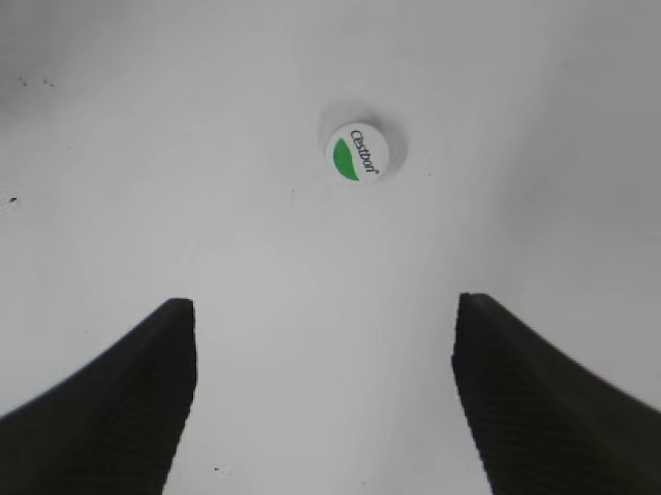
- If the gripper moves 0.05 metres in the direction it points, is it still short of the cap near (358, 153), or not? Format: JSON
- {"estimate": true}
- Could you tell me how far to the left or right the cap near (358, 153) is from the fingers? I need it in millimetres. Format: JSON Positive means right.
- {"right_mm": 16}
